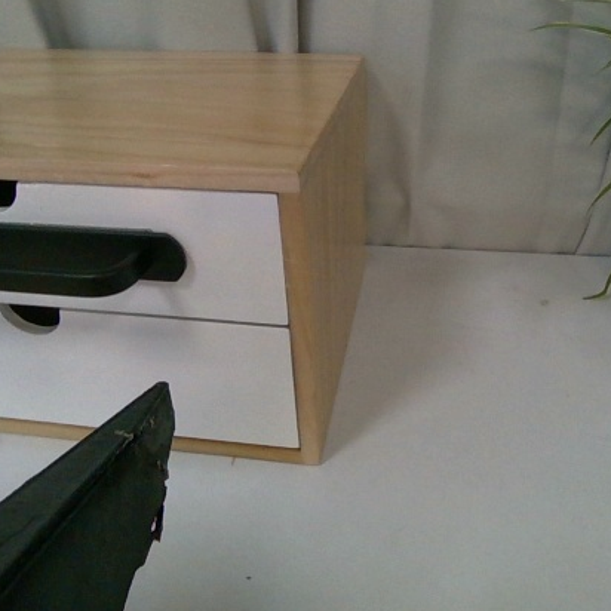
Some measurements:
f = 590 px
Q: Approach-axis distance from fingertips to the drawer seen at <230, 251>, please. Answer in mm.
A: 189
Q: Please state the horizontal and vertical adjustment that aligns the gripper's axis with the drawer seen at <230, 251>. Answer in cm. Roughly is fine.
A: 7 left / 8 down
